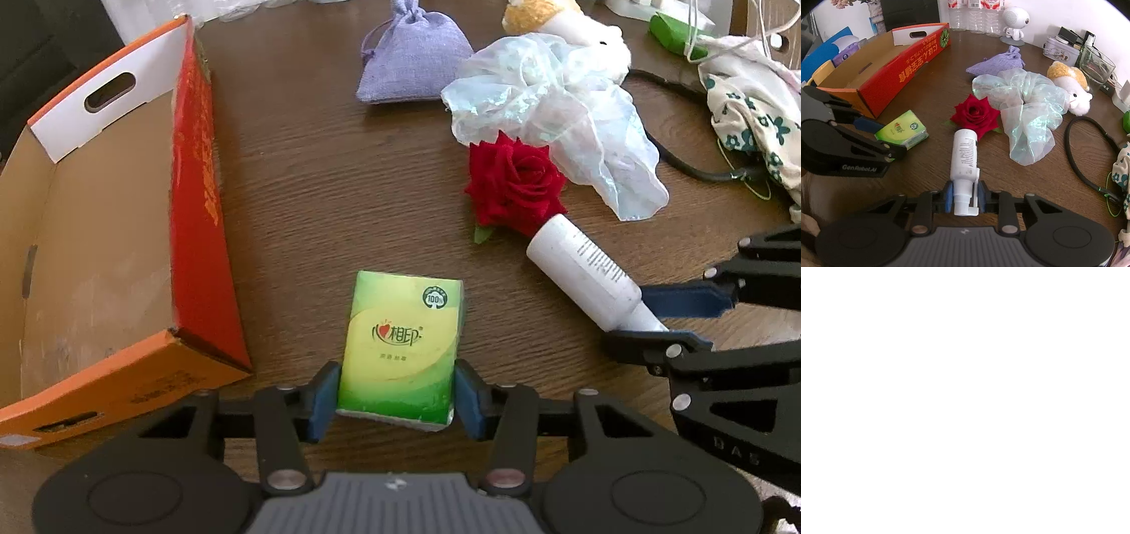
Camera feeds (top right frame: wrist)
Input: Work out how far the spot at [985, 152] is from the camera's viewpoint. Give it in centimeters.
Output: It's 19.2 cm away.
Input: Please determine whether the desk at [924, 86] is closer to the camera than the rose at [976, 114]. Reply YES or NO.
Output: NO
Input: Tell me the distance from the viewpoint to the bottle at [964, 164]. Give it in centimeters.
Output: Close to 14.2 cm.
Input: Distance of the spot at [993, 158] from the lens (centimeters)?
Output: About 18.8 cm from the camera.
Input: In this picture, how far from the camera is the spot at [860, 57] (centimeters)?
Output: It's about 30.5 cm away.
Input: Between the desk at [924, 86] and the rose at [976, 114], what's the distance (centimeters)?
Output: Roughly 14.4 cm in a straight line.
